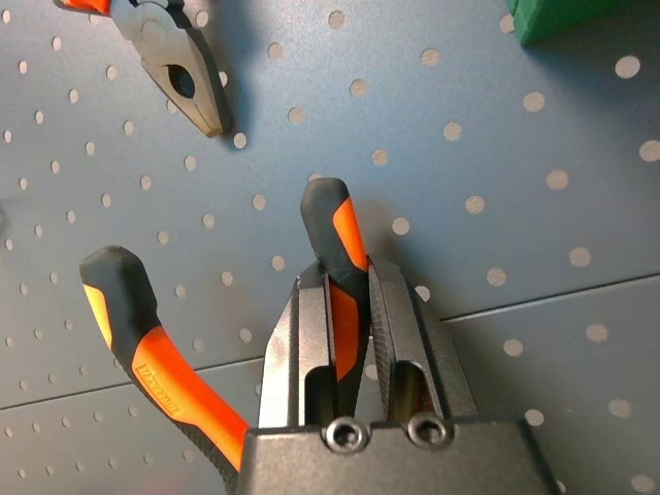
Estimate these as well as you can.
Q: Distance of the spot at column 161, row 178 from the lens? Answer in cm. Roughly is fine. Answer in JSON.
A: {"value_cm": 17}
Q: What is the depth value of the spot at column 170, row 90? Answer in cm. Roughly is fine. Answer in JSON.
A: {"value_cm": 14}
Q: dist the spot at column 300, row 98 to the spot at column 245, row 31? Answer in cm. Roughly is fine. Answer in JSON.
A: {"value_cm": 3}
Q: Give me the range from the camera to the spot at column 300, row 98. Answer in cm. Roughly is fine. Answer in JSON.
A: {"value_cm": 14}
